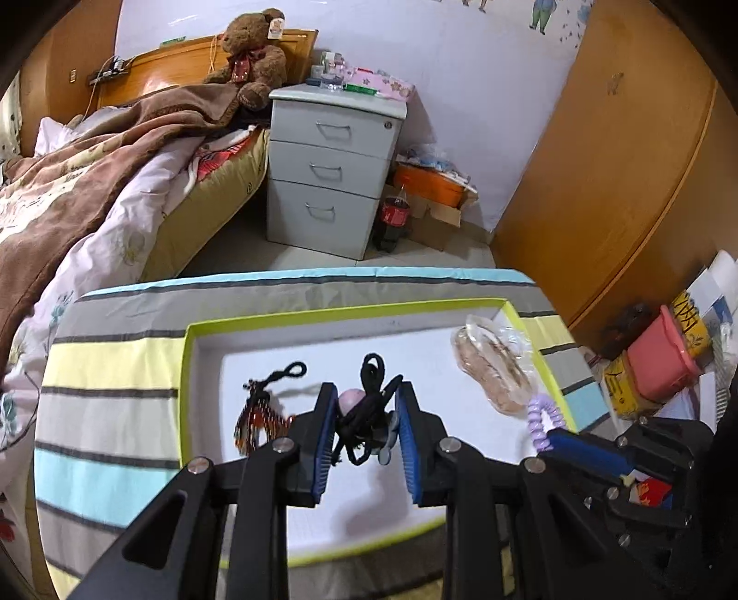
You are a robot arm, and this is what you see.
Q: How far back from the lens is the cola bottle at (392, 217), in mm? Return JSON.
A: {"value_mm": 990}
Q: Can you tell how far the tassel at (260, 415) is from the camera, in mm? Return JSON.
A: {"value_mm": 162}
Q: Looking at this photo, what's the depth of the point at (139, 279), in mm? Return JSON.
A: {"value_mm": 383}
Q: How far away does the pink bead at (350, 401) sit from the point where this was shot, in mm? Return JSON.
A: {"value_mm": 110}
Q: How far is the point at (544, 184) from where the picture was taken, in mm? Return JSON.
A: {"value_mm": 863}
